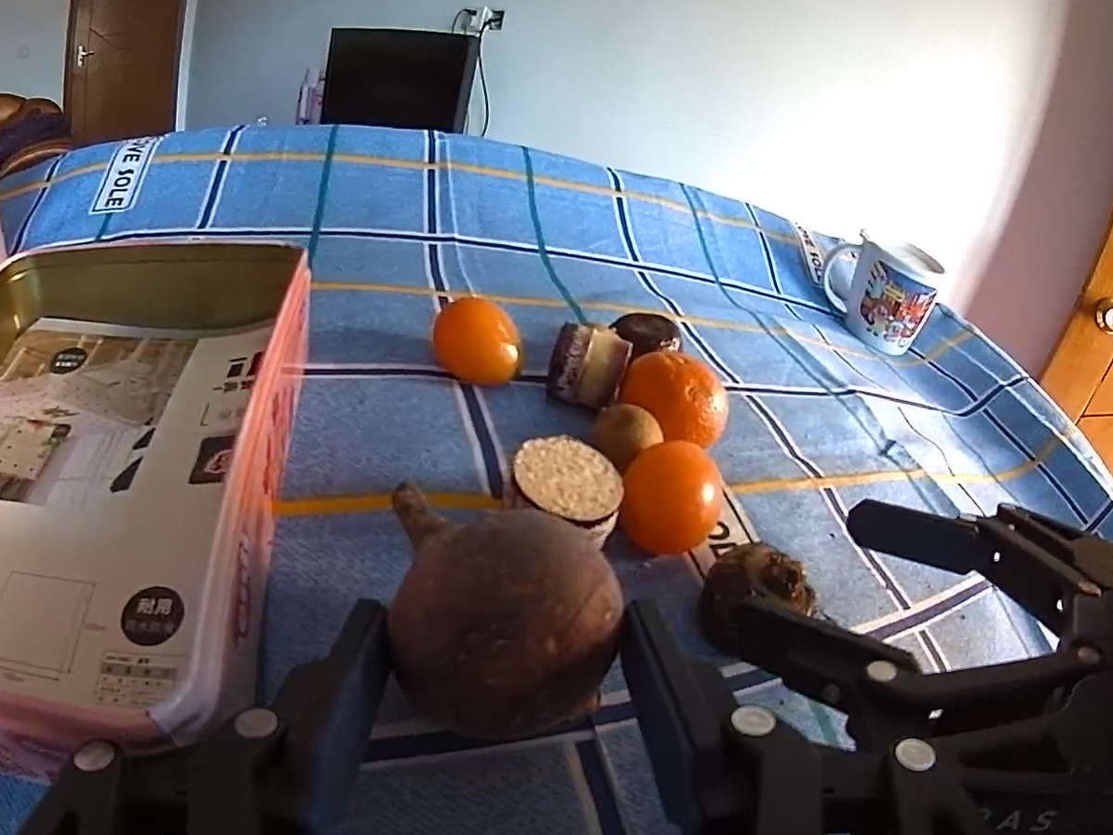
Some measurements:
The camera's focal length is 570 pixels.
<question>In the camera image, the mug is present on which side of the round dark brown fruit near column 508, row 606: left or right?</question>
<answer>Right.</answer>
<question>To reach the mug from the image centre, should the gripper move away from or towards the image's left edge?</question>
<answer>Away from.</answer>
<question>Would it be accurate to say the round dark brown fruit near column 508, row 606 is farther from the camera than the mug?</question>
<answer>No.</answer>
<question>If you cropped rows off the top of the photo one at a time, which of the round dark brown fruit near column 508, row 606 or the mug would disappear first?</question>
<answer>The mug.</answer>
